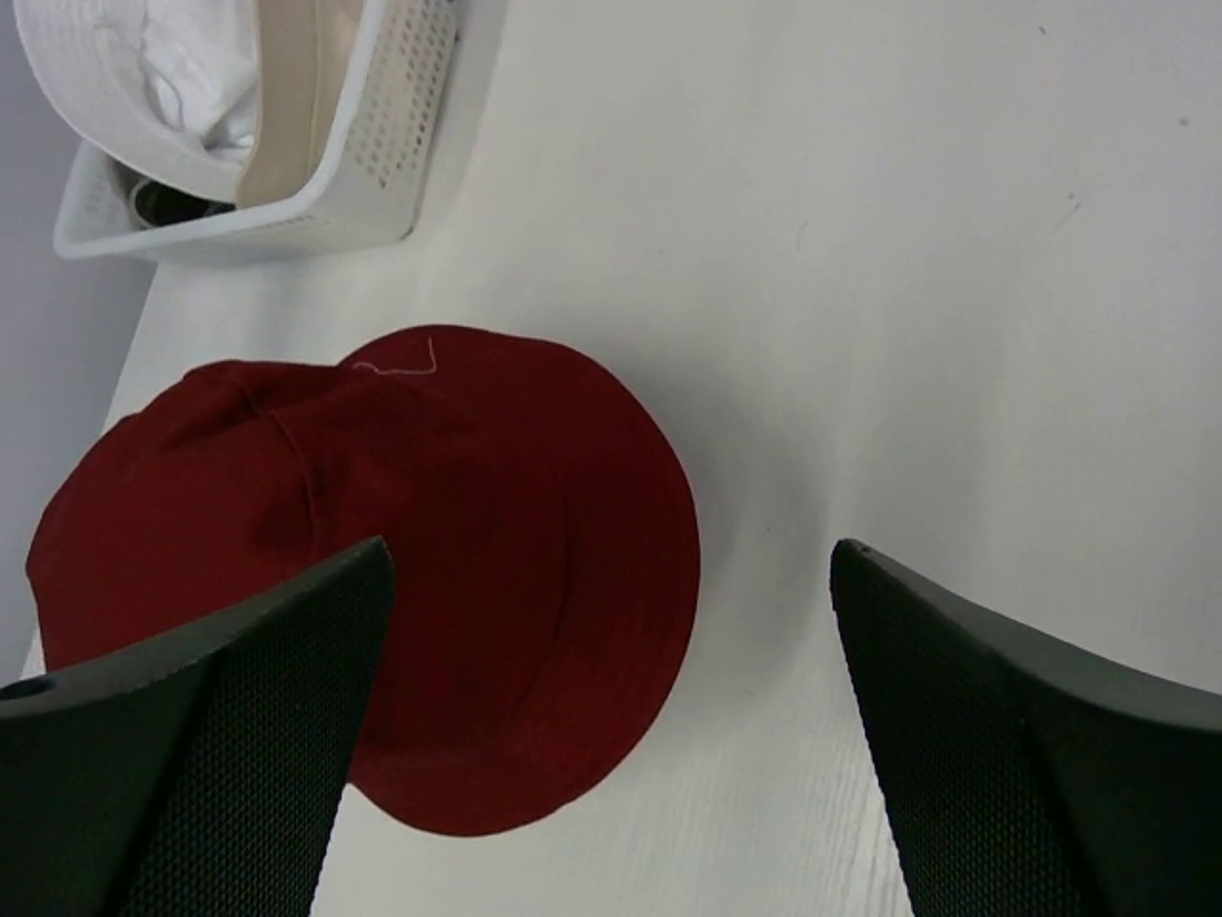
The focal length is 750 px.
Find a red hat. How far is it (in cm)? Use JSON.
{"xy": [524, 491], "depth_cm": 24.5}
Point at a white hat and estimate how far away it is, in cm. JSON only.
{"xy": [83, 42], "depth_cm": 57.1}
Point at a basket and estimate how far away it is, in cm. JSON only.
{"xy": [358, 201], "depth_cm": 48.7}
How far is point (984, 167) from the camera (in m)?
0.358
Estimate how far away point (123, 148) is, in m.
0.551
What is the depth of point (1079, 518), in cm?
30.4
